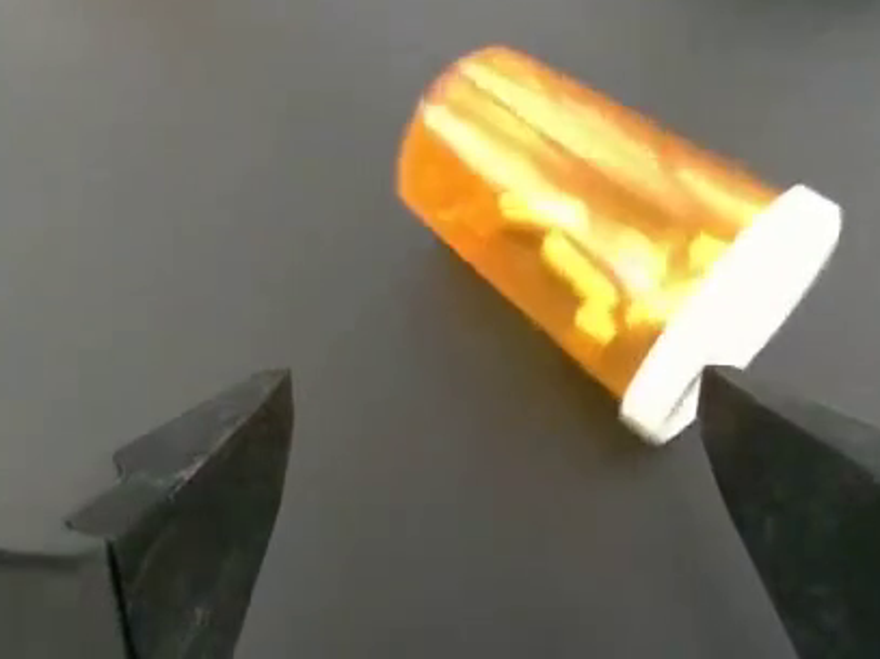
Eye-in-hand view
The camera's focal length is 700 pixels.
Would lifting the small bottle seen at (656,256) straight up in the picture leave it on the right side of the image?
Yes.

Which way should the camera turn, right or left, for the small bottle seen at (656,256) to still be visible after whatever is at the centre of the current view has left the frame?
Right.

